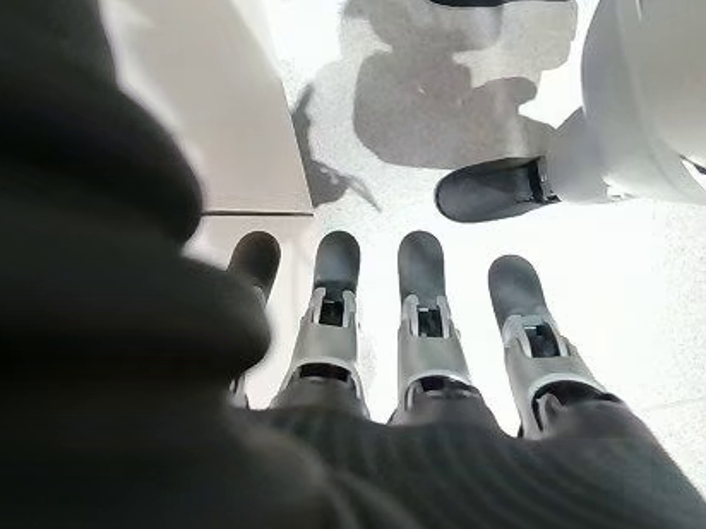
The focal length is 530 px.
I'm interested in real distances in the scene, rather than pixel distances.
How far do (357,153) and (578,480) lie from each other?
1.858ft

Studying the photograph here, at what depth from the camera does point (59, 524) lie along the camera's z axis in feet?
0.155

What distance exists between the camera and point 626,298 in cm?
58.8

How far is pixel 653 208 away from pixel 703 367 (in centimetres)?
16.9

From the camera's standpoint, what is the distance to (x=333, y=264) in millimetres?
136

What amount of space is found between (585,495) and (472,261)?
54.8 centimetres

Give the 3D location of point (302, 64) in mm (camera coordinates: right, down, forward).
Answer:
(-59, -237, 610)

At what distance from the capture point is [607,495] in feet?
0.210

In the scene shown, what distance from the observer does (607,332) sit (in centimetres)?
58.9

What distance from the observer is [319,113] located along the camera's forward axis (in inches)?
24.10

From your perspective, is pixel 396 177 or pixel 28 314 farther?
pixel 396 177

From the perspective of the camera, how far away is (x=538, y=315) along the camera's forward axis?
110mm

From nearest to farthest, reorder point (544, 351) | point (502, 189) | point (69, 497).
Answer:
point (69, 497), point (544, 351), point (502, 189)

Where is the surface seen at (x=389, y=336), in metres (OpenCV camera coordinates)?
(0.042, 0.078, 0.608)

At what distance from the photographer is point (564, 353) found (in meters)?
0.099

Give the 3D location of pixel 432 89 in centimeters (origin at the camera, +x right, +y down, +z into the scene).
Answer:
(9.2, -20.3, 60.4)

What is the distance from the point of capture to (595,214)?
591 millimetres

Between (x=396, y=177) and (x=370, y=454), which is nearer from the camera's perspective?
(x=370, y=454)

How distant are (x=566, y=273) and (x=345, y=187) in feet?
0.846

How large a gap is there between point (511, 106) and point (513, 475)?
0.591 meters

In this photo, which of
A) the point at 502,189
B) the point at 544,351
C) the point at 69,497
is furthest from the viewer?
the point at 502,189

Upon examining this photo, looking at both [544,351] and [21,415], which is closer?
[21,415]
